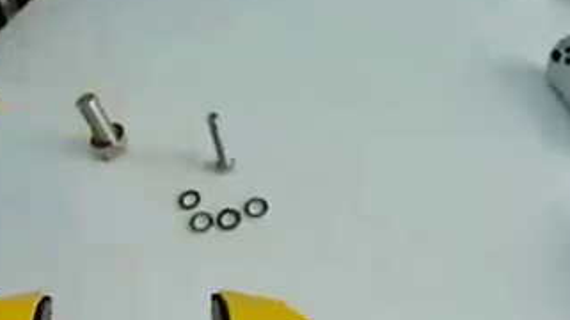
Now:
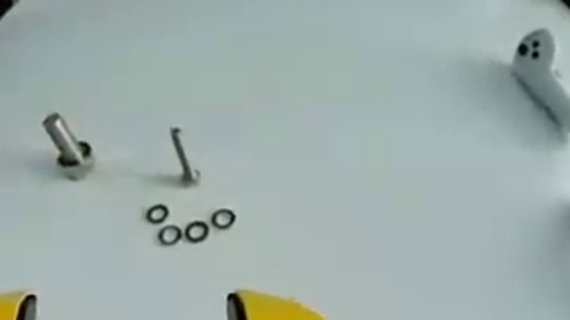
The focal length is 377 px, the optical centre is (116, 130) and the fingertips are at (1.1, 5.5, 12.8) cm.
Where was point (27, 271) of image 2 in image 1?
[52, 254]
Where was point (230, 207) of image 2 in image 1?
[263, 196]
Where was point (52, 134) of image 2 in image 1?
[85, 114]
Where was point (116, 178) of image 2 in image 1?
[149, 161]
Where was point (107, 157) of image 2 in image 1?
[140, 139]
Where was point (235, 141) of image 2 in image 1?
[268, 130]
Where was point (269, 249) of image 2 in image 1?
[298, 242]
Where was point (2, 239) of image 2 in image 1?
[30, 220]
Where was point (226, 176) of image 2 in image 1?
[259, 165]
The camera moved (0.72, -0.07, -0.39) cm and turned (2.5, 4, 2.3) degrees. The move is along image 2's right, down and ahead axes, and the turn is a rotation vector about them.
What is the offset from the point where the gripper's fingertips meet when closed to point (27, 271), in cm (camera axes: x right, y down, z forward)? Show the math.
Same point in image 1: (52, 254)
Lens distortion: too large to triangulate
Depth: about 30.6 cm
Right of the camera: about -7.8 cm
Down from the camera: about 12.3 cm
Offset = (right, down, depth) - fingertips = (-7.8, 12.3, 30.6) - (1.1, 5.5, 12.8) = (-8.9, 6.8, 17.8) cm
Is that point where the fingertips would close? no
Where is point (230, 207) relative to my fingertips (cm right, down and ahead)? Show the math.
Same point in image 1: (263, 196)
Lens distortion: small
With the camera's turn undone = (263, 196) rotated by (-2.5, -4, -2.3) degrees = (237, 206)
Shift in x = 237 - 230 = 7 px, too small to triangulate
Depth: about 28.2 cm
Right of the camera: about 9.0 cm
Down from the camera: about 6.0 cm
Offset = (right, down, depth) - fingertips = (9.0, 6.0, 28.2) - (1.1, 5.5, 12.8) = (7.9, 0.5, 15.4) cm
Is that point where the fingertips would close? no
